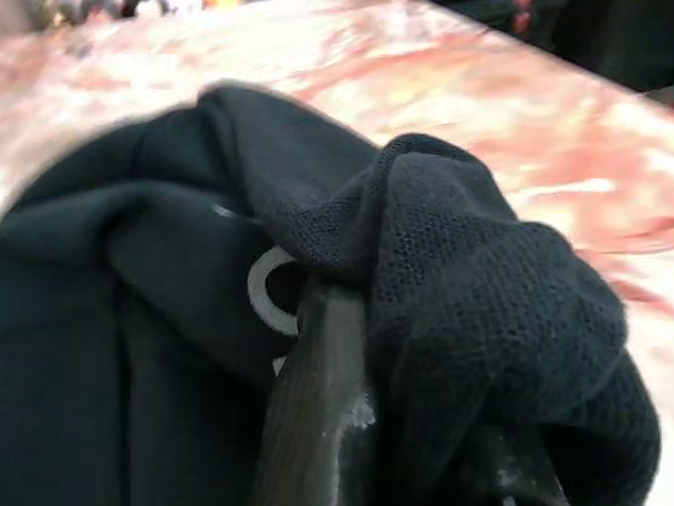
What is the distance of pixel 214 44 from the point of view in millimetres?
581

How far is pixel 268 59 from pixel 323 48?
67 millimetres

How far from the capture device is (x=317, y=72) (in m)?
0.469

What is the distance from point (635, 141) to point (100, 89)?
0.509m

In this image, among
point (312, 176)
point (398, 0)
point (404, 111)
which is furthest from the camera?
point (398, 0)

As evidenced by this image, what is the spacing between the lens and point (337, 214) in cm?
7.6

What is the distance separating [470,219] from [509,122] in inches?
12.91

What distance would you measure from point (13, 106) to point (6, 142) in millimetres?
92

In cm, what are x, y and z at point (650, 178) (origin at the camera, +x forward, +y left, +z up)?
(27.9, -19.8, 4.7)

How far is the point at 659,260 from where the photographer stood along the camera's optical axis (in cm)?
22.6

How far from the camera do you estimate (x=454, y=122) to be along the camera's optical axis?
1.177 ft

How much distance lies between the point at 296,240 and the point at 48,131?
1.446ft

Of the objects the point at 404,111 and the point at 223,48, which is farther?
the point at 223,48

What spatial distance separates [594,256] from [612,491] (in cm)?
19.6

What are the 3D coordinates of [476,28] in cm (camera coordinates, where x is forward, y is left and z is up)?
(54.2, -17.0, 27.3)

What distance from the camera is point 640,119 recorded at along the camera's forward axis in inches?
13.33

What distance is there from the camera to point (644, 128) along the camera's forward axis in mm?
326

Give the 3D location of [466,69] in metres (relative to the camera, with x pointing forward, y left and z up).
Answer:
(0.444, -0.129, 0.183)

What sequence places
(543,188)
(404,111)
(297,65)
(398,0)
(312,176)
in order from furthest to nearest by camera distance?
1. (398,0)
2. (297,65)
3. (404,111)
4. (543,188)
5. (312,176)

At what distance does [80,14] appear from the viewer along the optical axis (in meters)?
1.073

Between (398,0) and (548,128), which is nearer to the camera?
(548,128)

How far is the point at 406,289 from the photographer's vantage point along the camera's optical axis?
5.8 cm

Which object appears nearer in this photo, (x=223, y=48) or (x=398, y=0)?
(x=223, y=48)
